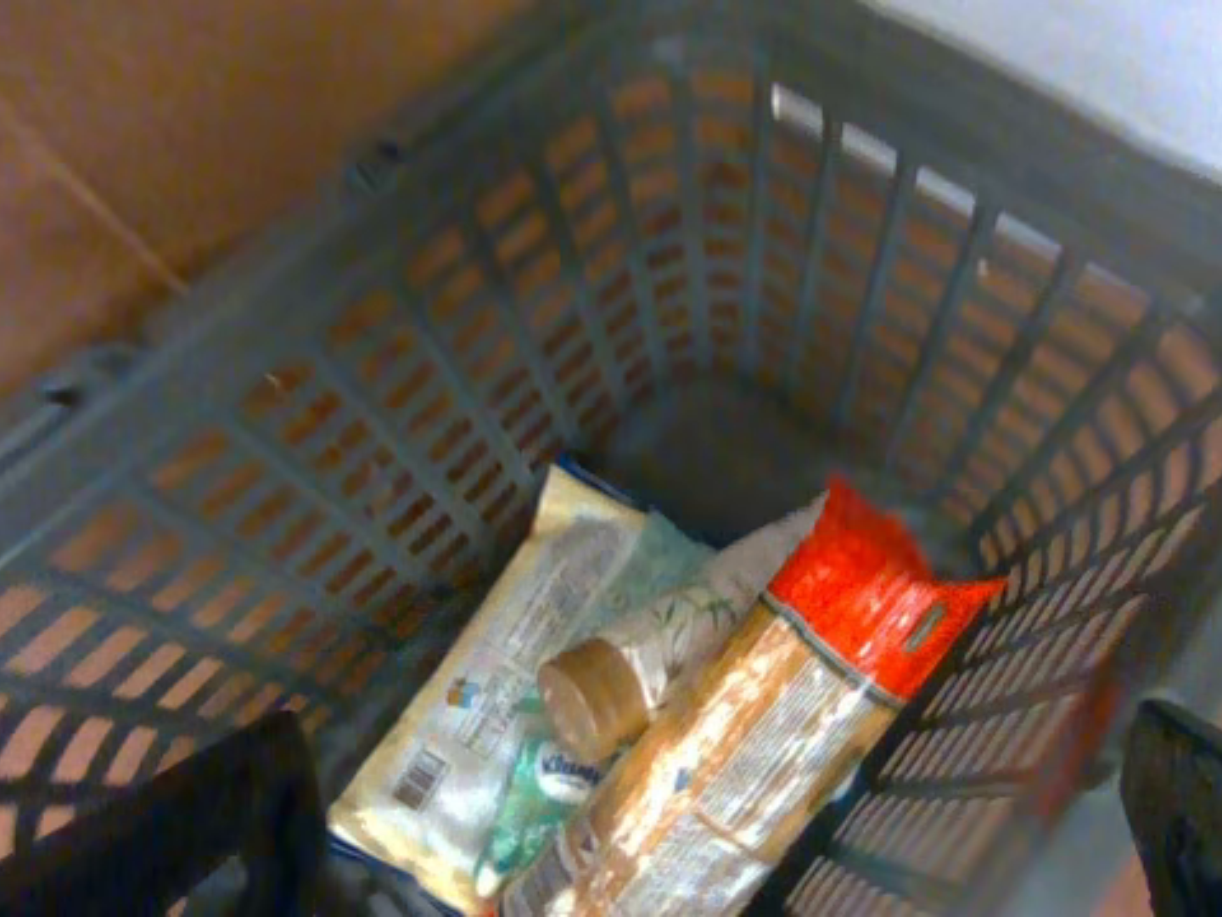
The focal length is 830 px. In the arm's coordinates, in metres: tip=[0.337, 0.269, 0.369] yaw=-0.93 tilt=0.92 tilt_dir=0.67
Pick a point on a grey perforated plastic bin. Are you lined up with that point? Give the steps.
Grey perforated plastic bin: pixel (737, 192)
Where the gripper would land, going straight down: (742, 836)
Error right in the image ~ -0.001 m
Error up in the image ~ 0.251 m
Image right, in the arm's axes = (cos(yaw), sin(yaw)) = (cos(-0.93), sin(-0.93)) = (0.598, -0.802)
Image up, in the arm's axes = (-sin(yaw), cos(yaw)) = (0.802, 0.598)
Move = error right * image right + error up * image up = -0.001 * (0.598, -0.802) + 0.251 * (0.802, 0.598) = (0.201, 0.151) m
New position = tip + move = (0.337, 0.269) + (0.201, 0.151) = (0.538, 0.420) m
Length of the move = sqrt(0.201**2 + 0.151**2) = 0.251 m
Lined up (within 0.02 m)? 0.251 >= 0.02, so no
